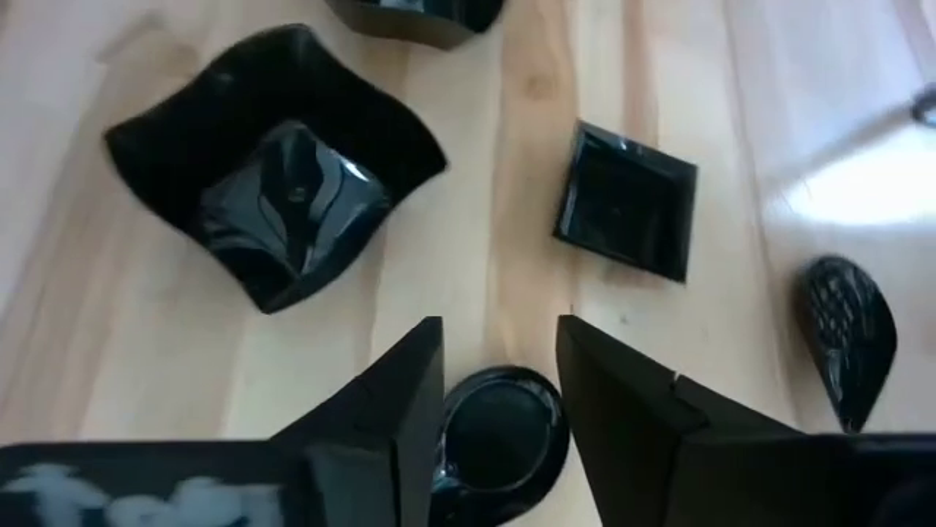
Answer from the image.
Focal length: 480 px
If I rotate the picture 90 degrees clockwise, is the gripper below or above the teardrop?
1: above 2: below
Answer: 1: above
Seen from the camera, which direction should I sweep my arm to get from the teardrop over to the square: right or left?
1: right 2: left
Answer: 2: left
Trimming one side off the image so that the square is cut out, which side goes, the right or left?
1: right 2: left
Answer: 1: right
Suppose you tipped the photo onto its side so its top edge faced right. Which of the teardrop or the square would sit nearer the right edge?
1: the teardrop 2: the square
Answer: 2: the square
